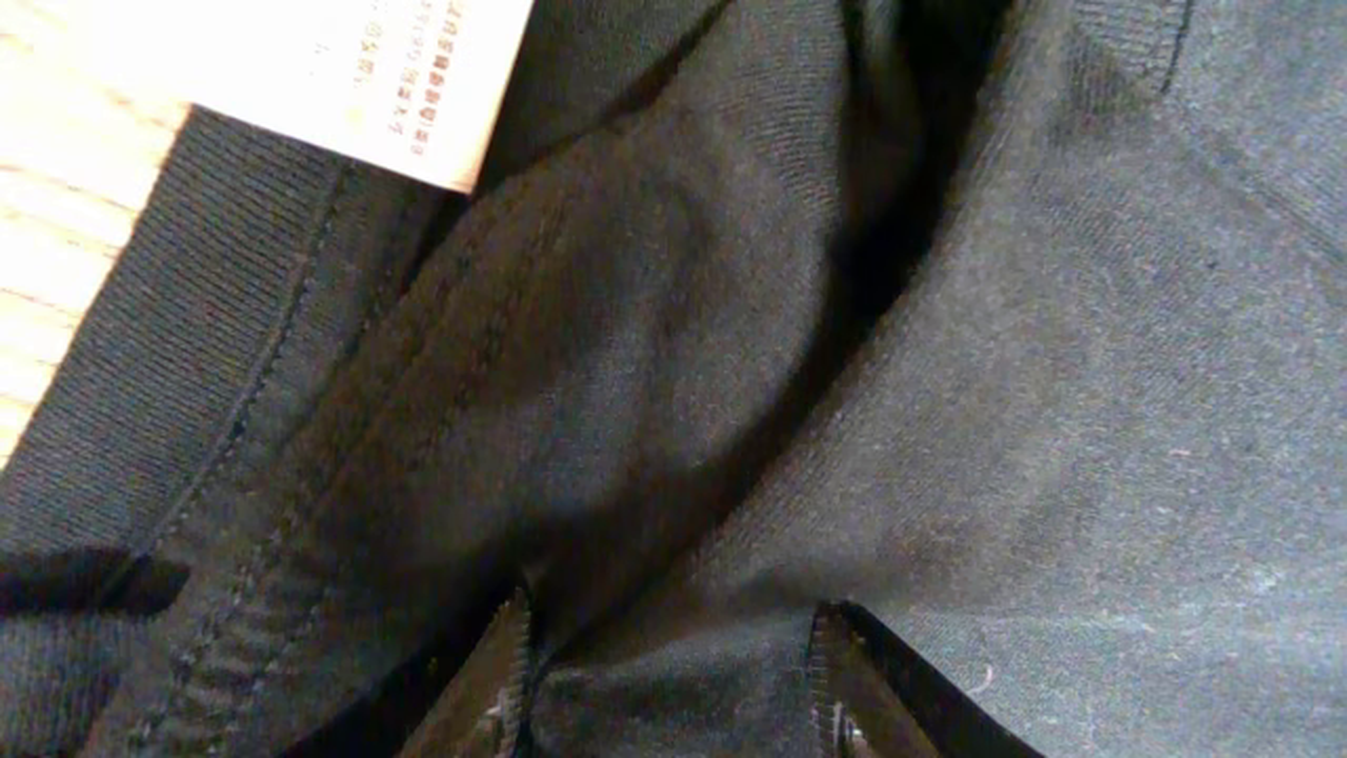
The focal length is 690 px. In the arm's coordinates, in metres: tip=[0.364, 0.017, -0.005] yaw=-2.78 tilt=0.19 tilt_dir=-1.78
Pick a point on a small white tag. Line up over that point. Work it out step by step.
Small white tag: pixel (371, 76)
Where the gripper would land: (668, 617)
Offset right in the picture ≈ -0.033 m
Offset up in the picture ≈ 0.070 m
Picture right, in the arm's axes = (cos(yaw), sin(yaw)) = (cos(-2.78), sin(-2.78)) = (-0.935, -0.354)
Picture up, in the arm's axes = (-sin(yaw), cos(yaw)) = (0.354, -0.935)
Move = offset right × picture right + offset up × picture up = -0.033 × (-0.935, -0.354) + 0.070 × (0.354, -0.935) = (0.056, -0.054) m
New position = tip + move = (0.364, 0.017) + (0.056, -0.054) = (0.420, -0.037) m
Length of the move = √(0.056² + (-0.054)²) = 0.078 m
Lined up before the move (within 0.02 m)? 0.078 ≥ 0.02, so no
